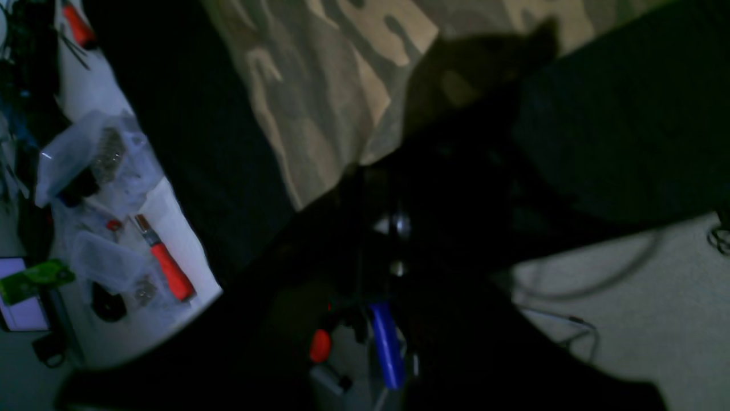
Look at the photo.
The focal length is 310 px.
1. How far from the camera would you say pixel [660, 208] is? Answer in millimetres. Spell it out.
one hundred twenty-six millimetres
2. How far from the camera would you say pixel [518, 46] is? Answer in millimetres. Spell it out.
one hundred thirty-eight millimetres
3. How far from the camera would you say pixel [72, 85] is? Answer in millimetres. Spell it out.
four hundred seventeen millimetres
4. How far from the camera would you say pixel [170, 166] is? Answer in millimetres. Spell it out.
three hundred twenty-two millimetres
